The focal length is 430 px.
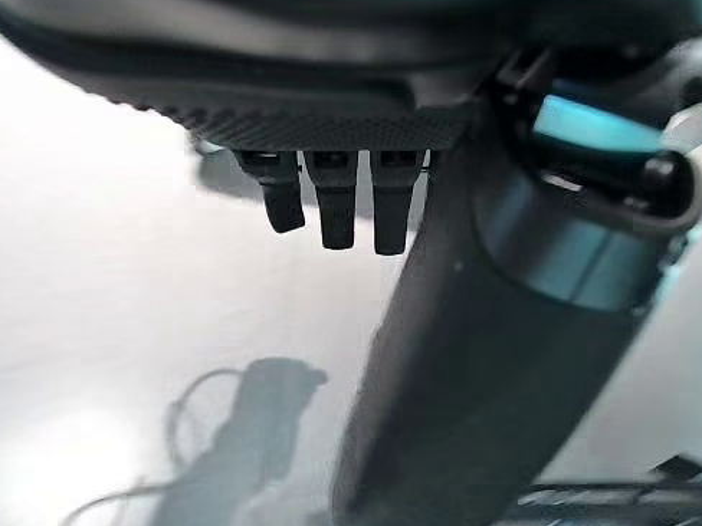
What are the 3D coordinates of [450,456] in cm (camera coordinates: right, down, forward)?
(1.4, 2.7, 5.9)

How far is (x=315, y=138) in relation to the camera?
0.08 metres

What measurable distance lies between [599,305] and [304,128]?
0.168ft

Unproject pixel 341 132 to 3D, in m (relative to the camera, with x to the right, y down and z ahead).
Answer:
(-0.001, -0.021, 0.074)

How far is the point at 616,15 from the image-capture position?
44 millimetres

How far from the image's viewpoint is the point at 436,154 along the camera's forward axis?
11.1cm

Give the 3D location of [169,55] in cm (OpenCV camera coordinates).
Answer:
(-2.1, -2.5, 5.5)

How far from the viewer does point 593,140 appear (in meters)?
0.05

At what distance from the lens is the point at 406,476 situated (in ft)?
0.21

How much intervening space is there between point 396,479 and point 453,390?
20 millimetres

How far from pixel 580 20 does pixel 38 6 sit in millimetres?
55

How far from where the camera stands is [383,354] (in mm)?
63

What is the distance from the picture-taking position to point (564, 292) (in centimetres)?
4.5

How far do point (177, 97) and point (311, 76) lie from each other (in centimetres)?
2.1

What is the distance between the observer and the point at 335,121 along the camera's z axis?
68 millimetres

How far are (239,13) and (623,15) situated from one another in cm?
3.9

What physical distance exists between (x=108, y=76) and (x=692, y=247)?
0.81m

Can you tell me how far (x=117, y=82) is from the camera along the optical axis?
59mm
